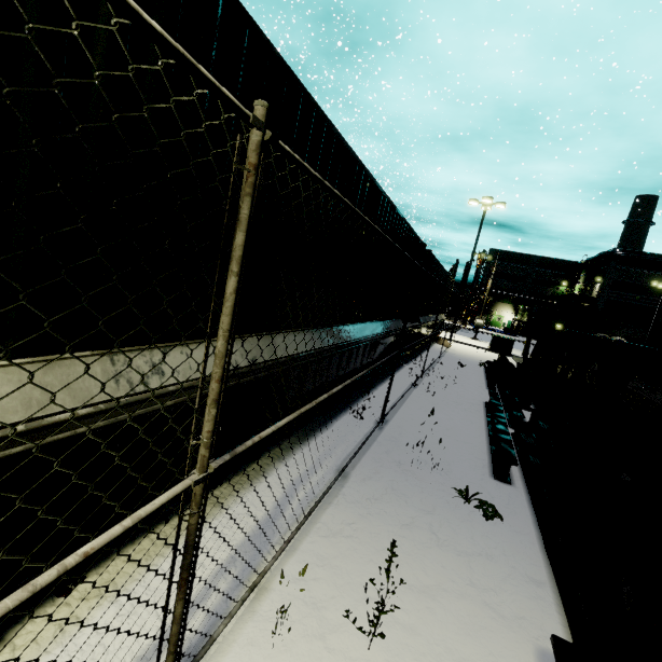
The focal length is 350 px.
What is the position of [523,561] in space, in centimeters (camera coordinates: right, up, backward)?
(211, -253, -371)

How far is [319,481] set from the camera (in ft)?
13.9

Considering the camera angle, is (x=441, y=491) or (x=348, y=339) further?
(x=348, y=339)

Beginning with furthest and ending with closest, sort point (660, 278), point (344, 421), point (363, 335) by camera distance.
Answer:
point (660, 278)
point (363, 335)
point (344, 421)

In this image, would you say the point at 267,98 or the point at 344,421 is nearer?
the point at 267,98

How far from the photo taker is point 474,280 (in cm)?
4426

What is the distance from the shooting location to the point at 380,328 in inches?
304

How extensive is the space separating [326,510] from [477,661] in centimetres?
182

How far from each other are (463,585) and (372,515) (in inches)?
43.5

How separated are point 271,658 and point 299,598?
487 millimetres

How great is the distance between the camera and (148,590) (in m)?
2.42

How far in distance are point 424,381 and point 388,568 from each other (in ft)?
29.8

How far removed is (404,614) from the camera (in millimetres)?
2800

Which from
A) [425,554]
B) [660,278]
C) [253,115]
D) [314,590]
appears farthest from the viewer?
[660,278]

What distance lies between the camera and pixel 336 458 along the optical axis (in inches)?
192

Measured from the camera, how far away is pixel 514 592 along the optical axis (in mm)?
3248

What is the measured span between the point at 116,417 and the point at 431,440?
5.66m

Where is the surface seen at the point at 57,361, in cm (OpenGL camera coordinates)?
(-143, -16, -183)

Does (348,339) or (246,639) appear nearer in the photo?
(246,639)

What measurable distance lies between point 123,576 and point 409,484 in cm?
348

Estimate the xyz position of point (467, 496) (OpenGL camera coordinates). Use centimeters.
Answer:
(186, -226, -464)

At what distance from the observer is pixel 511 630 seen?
285 cm

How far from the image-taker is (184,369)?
99.8 inches
